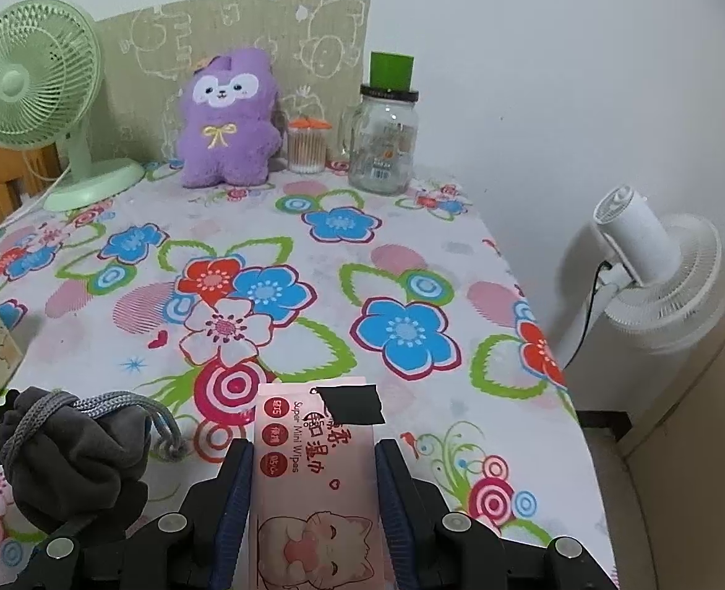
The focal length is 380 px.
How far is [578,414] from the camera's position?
1056 millimetres

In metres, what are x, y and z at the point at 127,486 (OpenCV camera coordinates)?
(-0.076, 0.061, 0.095)

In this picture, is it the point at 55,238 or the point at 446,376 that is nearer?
the point at 446,376

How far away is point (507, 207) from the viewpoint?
0.643m

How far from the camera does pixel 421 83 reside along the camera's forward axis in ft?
1.712

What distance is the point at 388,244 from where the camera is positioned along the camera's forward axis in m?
0.377

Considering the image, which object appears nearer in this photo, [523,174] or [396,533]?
[396,533]

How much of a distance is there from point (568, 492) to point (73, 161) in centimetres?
68.1

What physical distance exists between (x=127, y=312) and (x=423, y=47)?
53.2 cm

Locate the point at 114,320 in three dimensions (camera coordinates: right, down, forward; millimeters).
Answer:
(-189, 14, 247)

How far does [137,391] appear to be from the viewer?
200mm

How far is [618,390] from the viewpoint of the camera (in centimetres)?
98.9

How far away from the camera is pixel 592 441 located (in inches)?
42.34

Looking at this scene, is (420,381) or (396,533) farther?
(420,381)

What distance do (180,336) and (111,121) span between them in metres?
0.525

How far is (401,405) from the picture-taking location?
0.222 m

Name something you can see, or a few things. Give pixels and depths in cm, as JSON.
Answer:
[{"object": "plush toy", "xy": [230, 122], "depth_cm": 43.2}, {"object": "grey pouch", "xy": [75, 463], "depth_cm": 8.4}, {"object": "tablecloth", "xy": [378, 240], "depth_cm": 38.0}]

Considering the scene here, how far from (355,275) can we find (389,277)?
0.097ft
